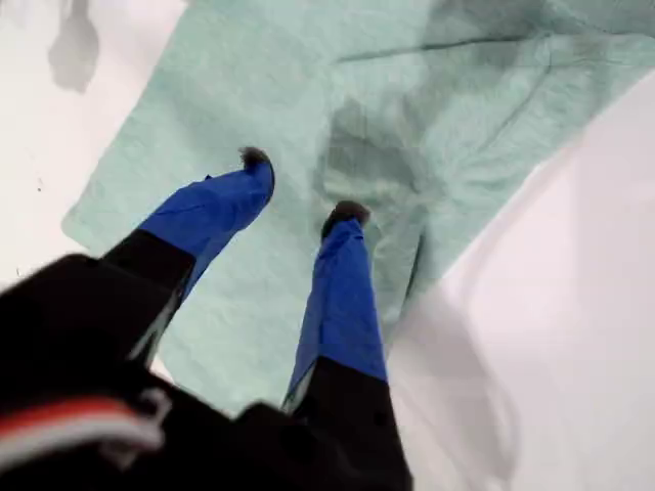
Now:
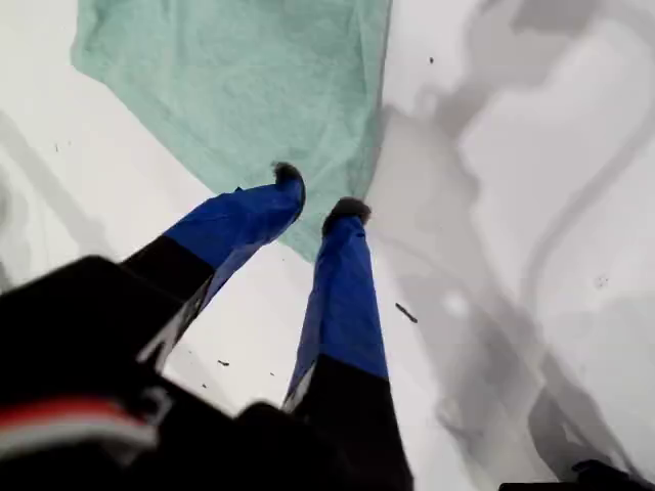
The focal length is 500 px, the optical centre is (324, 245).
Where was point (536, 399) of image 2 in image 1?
out of view
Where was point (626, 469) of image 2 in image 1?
out of view
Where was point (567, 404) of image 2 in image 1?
out of view
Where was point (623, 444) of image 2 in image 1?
out of view
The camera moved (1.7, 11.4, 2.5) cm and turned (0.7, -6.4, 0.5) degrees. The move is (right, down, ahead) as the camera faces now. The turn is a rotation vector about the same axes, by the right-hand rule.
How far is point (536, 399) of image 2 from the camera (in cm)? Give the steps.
Same point in image 1: out of view, so can't triangulate
Estimated depth: about 26.3 cm
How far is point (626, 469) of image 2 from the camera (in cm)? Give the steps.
Same point in image 1: out of view, so can't triangulate
Estimated depth: about 24.6 cm
